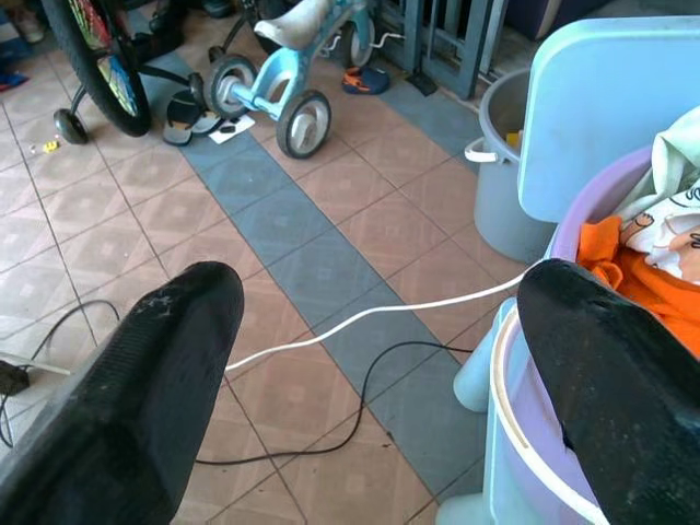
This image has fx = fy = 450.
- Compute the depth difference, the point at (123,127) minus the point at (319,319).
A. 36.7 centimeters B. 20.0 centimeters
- B
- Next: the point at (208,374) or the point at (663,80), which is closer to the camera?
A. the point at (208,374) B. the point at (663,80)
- A
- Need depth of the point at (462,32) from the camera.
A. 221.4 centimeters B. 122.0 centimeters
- B
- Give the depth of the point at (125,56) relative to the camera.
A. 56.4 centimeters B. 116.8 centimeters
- B
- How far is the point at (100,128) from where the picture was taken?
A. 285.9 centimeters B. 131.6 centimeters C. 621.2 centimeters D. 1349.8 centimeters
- B
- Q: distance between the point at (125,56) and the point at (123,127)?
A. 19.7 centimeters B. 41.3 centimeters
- A
